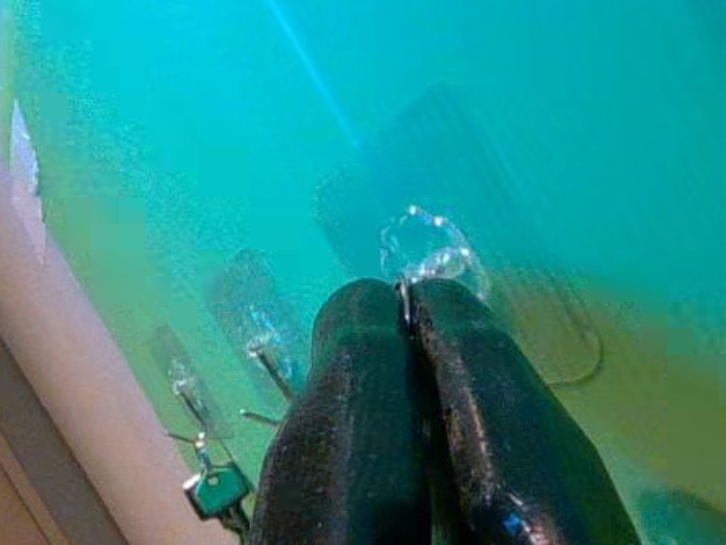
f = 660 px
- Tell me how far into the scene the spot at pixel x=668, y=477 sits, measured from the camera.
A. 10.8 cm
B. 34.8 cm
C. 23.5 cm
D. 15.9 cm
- A.
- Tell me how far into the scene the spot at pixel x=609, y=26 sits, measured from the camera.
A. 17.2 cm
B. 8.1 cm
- B.
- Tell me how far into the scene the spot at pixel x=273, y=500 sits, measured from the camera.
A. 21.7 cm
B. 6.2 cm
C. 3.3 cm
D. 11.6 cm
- B.
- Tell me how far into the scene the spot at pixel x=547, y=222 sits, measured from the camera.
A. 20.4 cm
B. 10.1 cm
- B.
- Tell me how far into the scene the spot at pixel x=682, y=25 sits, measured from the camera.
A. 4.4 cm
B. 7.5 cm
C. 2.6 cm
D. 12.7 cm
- B.
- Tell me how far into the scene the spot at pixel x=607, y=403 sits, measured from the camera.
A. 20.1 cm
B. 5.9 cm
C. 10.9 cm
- C.
